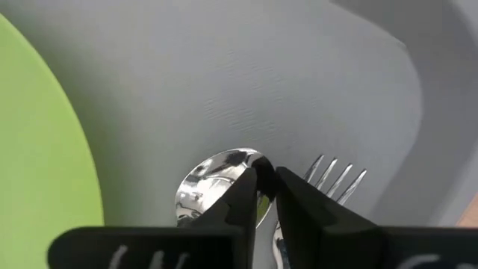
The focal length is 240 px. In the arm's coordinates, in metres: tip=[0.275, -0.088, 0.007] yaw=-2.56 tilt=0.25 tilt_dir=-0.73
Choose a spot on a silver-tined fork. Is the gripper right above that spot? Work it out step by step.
Silver-tined fork: pixel (279, 251)
Where the gripper would land: (263, 170)
Gap right in the picture ≈ 0.010 m
Gap up in the picture ≈ -0.045 m
Picture right, in the arm's axes = (cos(yaw), sin(yaw)) = (cos(-2.56), sin(-2.56)) = (-0.836, -0.549)
Picture up, in the arm's axes = (-sin(yaw), cos(yaw)) = (0.549, -0.836)
Move = gap right × picture right + gap up × picture up = 0.010 × (-0.836, -0.549) + (-0.045) × (0.549, -0.836) = (-0.033, 0.032) m
Target = tip + move = (0.275, -0.088) + (-0.033, 0.032) = (0.242, -0.056) m
Distance to move = √((-0.033)² + 0.032²) = 0.046 m
Lined up (within 0.02 m)? 0.046 ≥ 0.02, so no
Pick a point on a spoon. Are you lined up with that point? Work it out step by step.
Spoon: pixel (214, 175)
Where the gripper would land: (263, 170)
Gap right in the picture ≈ -0.024 m
Gap up in the picture ≈ -0.004 m
Picture right, in the arm's axes = (cos(yaw), sin(yaw)) = (cos(-2.56), sin(-2.56)) = (-0.836, -0.549)
Picture up, in the arm's axes = (-sin(yaw), cos(yaw)) = (0.549, -0.836)
Move = gap right × picture right + gap up × picture up = -0.024 × (-0.836, -0.549) + (-0.004) × (0.549, -0.836) = (0.018, 0.017) m
Target = tip + move = (0.275, -0.088) + (0.018, 0.017) = (0.293, -0.071) m
Distance to move = √(0.018² + 0.017²) = 0.025 m
Lined up (within 0.02 m)? 0.025 ≥ 0.02, so no
